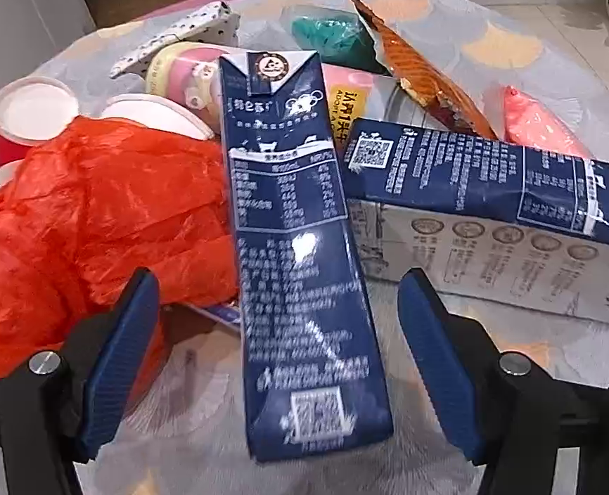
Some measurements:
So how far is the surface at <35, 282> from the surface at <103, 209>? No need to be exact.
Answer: 3 centimetres
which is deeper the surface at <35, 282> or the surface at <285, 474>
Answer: The surface at <285, 474>
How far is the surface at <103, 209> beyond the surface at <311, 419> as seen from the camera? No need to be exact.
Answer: 3 centimetres
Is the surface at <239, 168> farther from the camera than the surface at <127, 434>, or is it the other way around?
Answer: The surface at <127, 434>
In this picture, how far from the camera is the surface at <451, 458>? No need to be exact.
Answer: 14 centimetres
